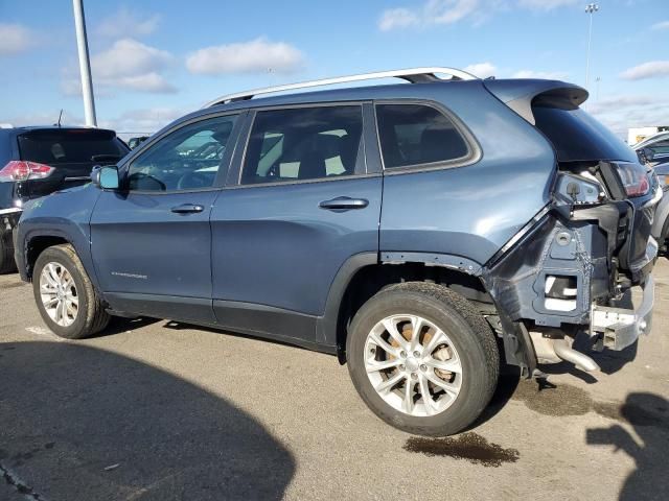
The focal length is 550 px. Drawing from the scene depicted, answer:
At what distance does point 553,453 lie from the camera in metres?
2.84

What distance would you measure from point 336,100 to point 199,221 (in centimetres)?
119

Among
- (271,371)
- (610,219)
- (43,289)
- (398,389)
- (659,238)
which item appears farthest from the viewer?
(659,238)

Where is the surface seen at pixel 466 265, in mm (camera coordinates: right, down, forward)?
(659, 76, 2762)

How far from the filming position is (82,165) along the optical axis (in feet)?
23.4

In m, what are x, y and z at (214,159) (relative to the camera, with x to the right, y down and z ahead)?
(-0.81, -0.62, 3.76)

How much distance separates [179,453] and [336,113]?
2113 mm

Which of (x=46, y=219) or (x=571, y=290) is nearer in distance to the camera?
(x=571, y=290)

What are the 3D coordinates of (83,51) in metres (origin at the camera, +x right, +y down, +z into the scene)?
(-5.83, -4.62, 12.84)

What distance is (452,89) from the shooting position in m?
2.99

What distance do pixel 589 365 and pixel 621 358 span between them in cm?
153

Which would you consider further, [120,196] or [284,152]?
[120,196]

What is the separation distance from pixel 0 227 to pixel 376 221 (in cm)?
570

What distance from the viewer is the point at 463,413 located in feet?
9.43

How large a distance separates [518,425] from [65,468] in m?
2.41

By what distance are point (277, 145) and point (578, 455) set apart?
2.47 metres

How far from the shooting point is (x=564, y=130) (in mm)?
2980

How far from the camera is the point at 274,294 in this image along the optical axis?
11.2 feet

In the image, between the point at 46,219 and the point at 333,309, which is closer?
the point at 333,309

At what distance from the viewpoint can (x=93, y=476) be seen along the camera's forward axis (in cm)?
267

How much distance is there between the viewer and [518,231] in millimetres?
2633

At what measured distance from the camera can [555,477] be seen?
2.63 metres

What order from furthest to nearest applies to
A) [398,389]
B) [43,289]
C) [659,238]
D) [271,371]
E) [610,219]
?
[659,238], [43,289], [271,371], [398,389], [610,219]
